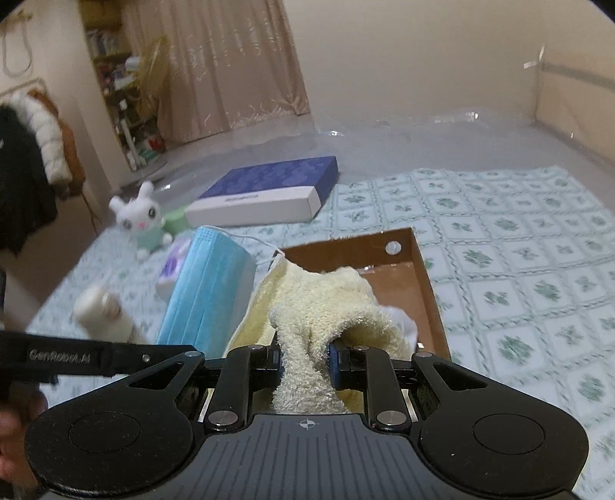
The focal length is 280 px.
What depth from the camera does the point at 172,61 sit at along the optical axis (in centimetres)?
166.2

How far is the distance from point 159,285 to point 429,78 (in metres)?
1.35

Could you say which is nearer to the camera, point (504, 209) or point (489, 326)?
point (489, 326)

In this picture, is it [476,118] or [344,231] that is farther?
[476,118]

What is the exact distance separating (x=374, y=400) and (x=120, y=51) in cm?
264.6

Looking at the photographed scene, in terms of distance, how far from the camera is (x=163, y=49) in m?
1.24

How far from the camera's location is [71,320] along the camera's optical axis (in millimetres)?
540

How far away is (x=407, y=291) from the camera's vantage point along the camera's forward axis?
0.40 metres

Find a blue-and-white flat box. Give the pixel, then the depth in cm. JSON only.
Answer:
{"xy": [265, 192], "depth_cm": 65.2}

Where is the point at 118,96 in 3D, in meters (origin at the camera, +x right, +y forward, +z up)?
(-1.225, 1.330, 1.102)

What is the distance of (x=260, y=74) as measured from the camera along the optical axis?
5.712 feet

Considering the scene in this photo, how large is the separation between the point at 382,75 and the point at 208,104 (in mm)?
1433

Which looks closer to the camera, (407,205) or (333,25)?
(407,205)

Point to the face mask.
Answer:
[208,292]

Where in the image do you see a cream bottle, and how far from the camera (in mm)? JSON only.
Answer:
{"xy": [104, 312], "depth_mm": 272}

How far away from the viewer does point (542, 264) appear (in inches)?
14.29

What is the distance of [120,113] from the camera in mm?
1401

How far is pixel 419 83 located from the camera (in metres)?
1.06

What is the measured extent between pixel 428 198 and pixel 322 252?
0.29 metres

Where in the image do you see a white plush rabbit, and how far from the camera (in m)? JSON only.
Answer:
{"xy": [140, 217], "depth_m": 0.624}

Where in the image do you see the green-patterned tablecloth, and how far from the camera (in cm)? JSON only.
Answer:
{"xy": [519, 269], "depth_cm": 37.0}

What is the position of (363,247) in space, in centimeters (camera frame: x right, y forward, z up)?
(8.6, 43.4, 2.8)

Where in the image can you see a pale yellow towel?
(319,304)
